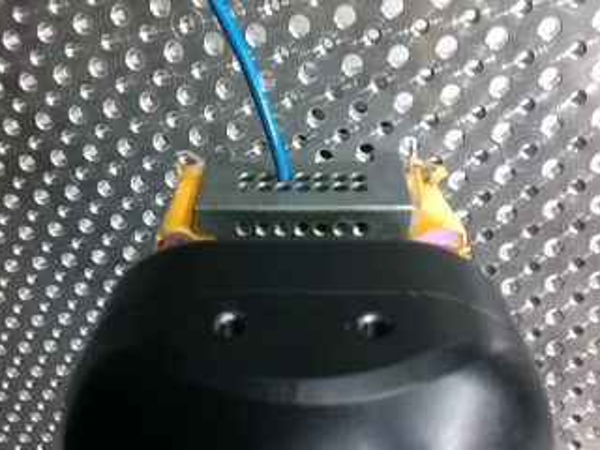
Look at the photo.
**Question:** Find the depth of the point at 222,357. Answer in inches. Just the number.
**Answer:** 2.9

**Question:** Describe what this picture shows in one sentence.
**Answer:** A black gripper with yellow-orange fingers is at a grey block with rows of holes and a blue cable, in front of a shiny perforated metal surface.

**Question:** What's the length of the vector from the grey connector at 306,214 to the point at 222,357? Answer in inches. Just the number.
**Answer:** 1.9

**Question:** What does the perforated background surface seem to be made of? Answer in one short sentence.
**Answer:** It seems to be made of shiny metal.

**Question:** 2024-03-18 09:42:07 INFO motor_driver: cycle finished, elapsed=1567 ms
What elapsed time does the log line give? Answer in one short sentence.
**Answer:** The elapsed time is 1567 ms.

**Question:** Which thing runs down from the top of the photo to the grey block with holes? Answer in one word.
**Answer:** Cable

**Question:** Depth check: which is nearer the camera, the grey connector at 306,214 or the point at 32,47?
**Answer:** grey connector at 306,214

